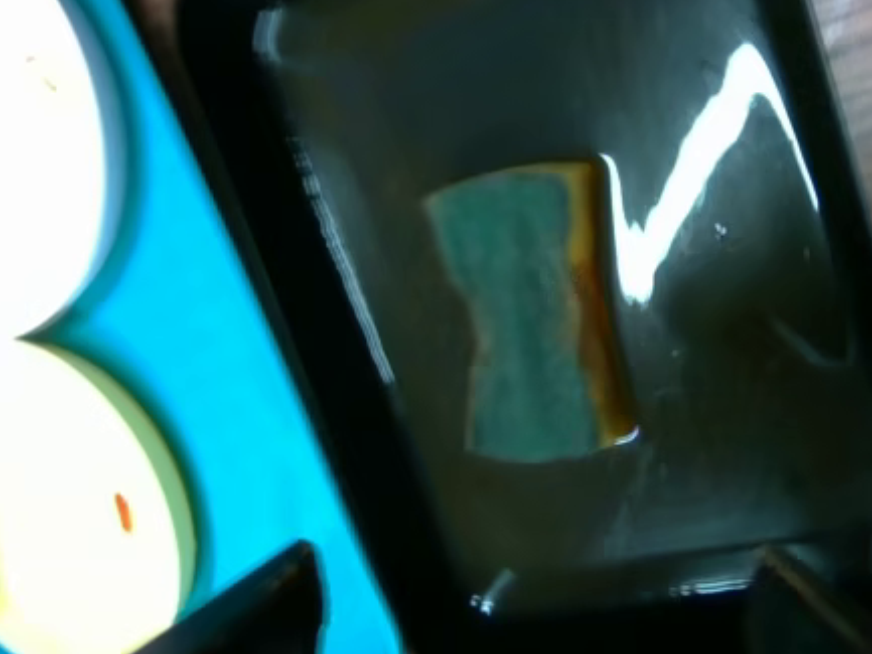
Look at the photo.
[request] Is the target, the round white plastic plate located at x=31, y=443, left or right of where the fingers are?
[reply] left
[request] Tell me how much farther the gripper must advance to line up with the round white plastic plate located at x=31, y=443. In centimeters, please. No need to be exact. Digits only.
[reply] 22
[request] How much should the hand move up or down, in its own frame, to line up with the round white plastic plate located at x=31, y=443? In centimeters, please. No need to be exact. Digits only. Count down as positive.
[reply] 12
